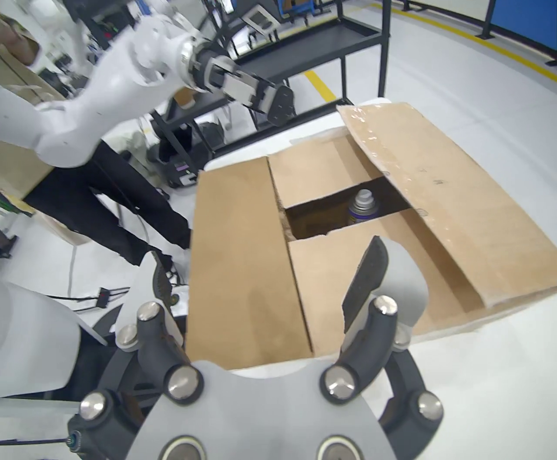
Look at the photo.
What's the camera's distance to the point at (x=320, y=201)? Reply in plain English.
Its depth is about 28.1 cm.
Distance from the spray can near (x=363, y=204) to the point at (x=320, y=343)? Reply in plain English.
Close to 19.0 cm.
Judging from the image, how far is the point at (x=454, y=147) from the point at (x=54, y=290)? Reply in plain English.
Close to 219.0 cm.
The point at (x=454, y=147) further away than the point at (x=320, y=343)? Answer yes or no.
yes
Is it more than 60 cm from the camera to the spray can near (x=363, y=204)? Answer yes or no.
no
